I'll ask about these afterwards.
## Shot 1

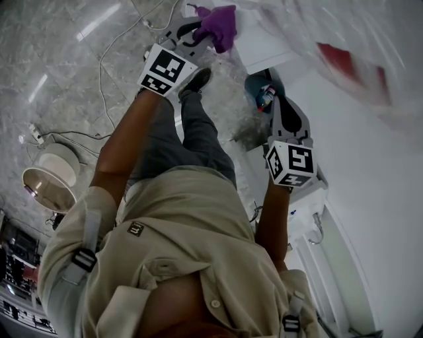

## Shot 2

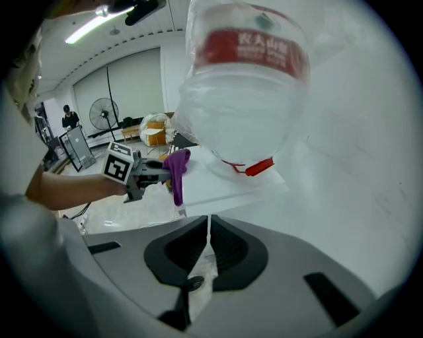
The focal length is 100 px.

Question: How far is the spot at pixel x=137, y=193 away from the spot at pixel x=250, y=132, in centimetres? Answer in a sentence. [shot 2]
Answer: The distance is about 30.8 centimeters.

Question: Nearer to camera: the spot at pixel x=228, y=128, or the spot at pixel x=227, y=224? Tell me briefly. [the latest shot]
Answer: Should be the spot at pixel x=227, y=224.

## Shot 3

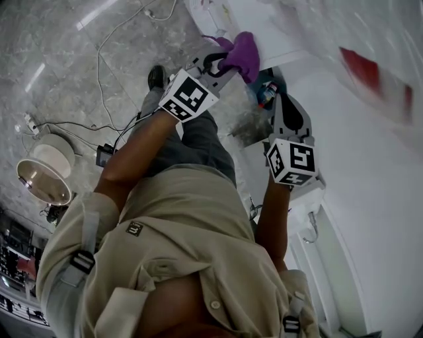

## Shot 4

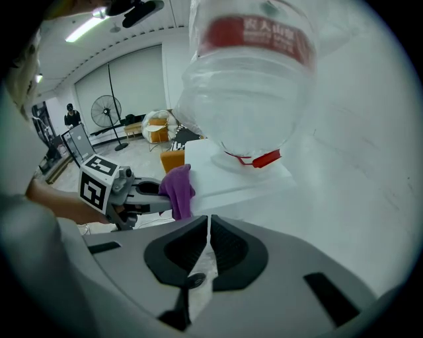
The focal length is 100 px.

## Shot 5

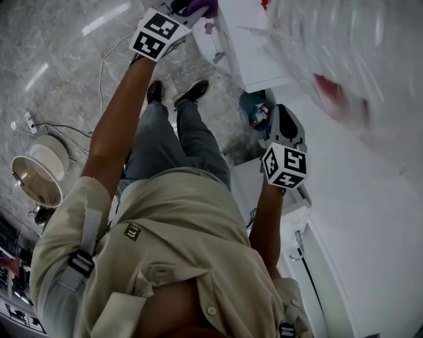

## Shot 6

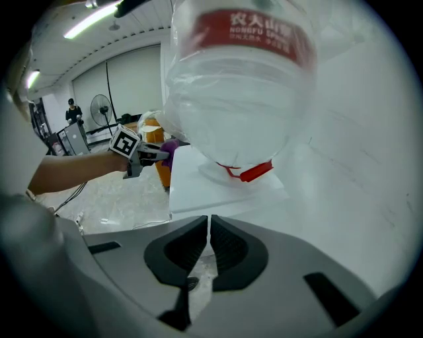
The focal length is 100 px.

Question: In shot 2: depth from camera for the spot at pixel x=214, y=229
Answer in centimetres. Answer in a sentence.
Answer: The depth is 9.3 centimeters.

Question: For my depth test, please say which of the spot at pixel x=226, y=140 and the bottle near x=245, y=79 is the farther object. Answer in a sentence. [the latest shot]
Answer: The spot at pixel x=226, y=140 is deeper.

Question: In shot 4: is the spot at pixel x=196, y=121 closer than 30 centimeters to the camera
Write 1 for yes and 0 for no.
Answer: 1

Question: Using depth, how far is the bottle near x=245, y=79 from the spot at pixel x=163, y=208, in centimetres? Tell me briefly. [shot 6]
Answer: Roughly 126.4 centimeters.

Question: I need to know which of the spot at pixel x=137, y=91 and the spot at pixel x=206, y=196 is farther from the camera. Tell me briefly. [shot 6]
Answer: The spot at pixel x=137, y=91, by depth.

